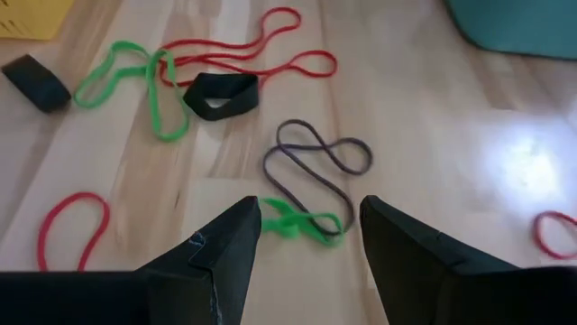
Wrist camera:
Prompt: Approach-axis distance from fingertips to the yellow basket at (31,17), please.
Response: 13.0cm.

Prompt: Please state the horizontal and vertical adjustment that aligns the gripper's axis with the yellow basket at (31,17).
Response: Left by 19.0cm; up by 7.7cm.

